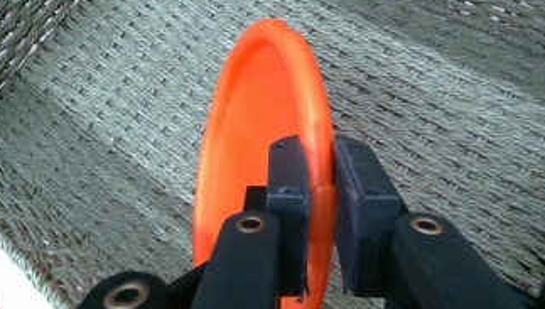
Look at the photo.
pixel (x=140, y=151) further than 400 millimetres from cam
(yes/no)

No.

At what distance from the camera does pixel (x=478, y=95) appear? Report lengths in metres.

It's about 0.213 metres away.

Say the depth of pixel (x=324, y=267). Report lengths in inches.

It's roughly 3.6 inches from the lens.

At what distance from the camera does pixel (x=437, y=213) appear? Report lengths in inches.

It's about 8.0 inches away.

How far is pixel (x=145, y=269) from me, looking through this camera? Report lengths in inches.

The depth is 9.1 inches.

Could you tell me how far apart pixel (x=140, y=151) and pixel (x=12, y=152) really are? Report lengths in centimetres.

Estimated: 10.5 centimetres.

